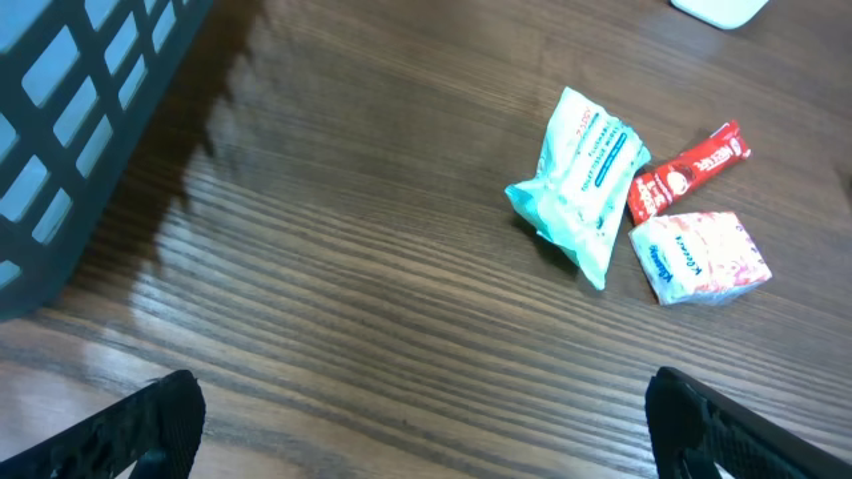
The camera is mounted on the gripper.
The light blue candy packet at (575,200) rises 1.4 inches from the work surface.
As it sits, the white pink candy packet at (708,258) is 1.3 inches tall.
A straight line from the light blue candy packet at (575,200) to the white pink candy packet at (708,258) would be 3.7 inches long.
